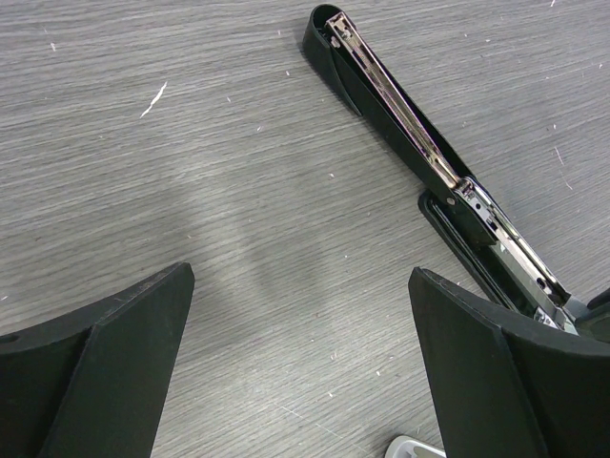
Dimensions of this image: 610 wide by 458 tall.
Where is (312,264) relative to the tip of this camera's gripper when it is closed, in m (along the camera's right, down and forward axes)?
(0.007, 0.004, 0.083)

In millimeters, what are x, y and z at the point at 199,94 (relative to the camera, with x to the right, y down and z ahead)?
(-62, -80, 220)

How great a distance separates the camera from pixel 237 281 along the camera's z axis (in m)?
0.218

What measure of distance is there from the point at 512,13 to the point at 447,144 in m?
0.161

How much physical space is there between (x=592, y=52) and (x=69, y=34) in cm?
40.9

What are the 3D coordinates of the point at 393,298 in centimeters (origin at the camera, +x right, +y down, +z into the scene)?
(5.8, 4.5, 24.8)

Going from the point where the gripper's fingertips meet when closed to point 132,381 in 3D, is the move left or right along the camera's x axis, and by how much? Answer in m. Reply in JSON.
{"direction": "left", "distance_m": 0.043}

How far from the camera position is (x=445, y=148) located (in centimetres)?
23.7

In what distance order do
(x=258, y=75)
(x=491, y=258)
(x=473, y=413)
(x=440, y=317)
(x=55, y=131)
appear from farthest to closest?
(x=491, y=258) → (x=258, y=75) → (x=55, y=131) → (x=440, y=317) → (x=473, y=413)

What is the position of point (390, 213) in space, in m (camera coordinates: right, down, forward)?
(0.058, -0.012, 0.253)

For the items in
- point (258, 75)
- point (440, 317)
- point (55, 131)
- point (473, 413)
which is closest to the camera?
point (473, 413)

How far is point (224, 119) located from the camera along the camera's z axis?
8.78 inches

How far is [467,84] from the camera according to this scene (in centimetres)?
28.3

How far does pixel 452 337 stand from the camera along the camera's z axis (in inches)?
4.21

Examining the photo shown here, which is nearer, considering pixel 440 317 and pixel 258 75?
pixel 440 317

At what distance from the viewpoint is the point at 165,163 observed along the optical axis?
0.210 meters

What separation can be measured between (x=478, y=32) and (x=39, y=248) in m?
0.334

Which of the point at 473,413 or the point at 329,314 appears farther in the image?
the point at 329,314

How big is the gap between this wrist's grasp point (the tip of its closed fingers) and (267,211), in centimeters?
8.5

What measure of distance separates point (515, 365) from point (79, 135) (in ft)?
0.719

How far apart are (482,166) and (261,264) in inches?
7.23

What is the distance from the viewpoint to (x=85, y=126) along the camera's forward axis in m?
0.199

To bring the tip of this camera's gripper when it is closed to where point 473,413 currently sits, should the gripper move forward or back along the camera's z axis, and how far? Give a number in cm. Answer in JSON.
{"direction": "back", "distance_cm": 5.5}

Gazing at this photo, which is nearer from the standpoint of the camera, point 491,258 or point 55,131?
point 55,131

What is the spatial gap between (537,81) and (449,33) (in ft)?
0.295

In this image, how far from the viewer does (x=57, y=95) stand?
0.196 metres

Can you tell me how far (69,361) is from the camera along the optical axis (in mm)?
71
